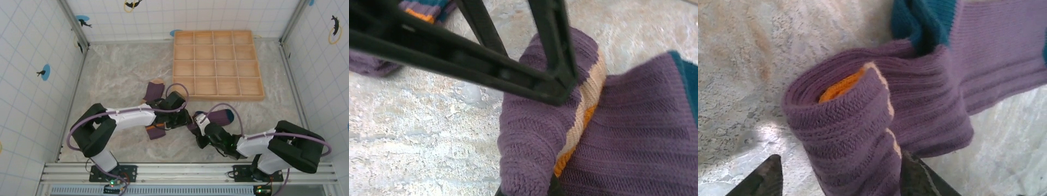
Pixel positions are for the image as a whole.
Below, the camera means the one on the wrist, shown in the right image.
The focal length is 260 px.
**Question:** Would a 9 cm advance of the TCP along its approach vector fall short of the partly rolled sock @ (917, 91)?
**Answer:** nope

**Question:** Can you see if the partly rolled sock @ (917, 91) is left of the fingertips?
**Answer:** nope

